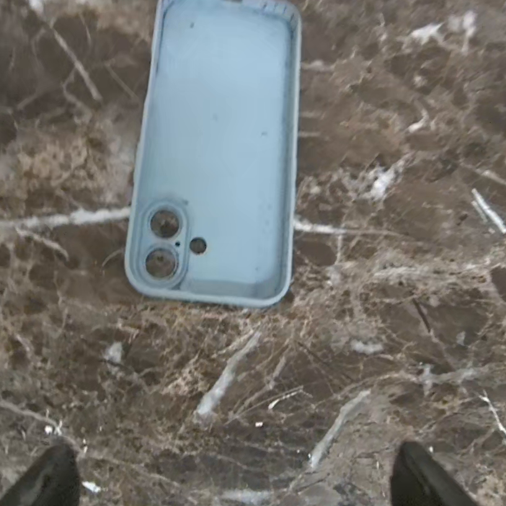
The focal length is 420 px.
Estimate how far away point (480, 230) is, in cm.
21.6
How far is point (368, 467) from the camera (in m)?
0.18
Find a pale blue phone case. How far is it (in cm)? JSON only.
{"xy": [214, 165], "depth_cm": 20.3}
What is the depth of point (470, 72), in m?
0.24
